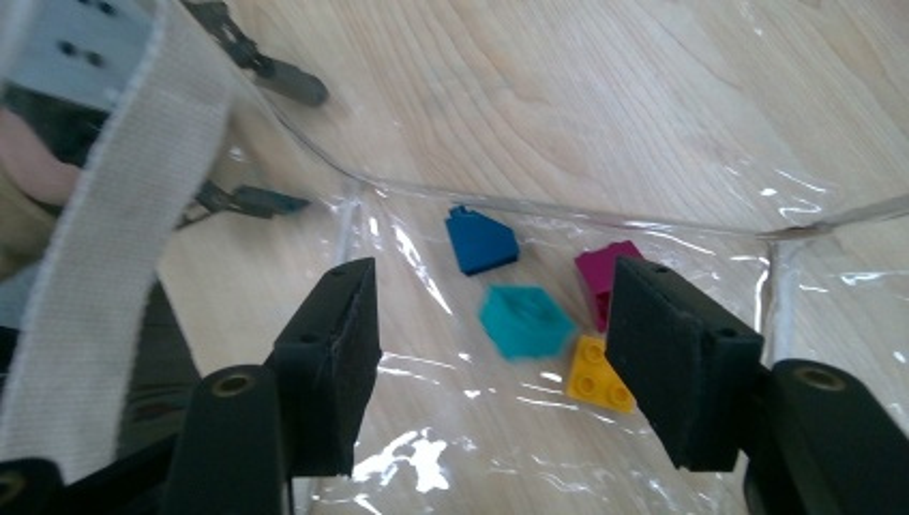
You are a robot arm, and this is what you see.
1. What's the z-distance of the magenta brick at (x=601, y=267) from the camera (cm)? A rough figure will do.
That's 24 centimeters.
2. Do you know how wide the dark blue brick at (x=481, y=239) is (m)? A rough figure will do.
I'd put it at 0.03 meters.
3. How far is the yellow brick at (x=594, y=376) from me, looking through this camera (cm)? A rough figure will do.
Around 23 centimeters.
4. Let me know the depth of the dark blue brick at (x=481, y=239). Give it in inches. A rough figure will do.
It's roughly 9 inches from the lens.
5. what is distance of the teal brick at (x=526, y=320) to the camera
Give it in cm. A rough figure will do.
Approximately 24 centimeters.
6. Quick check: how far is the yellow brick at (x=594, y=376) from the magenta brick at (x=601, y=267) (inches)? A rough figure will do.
Looks like 2 inches.
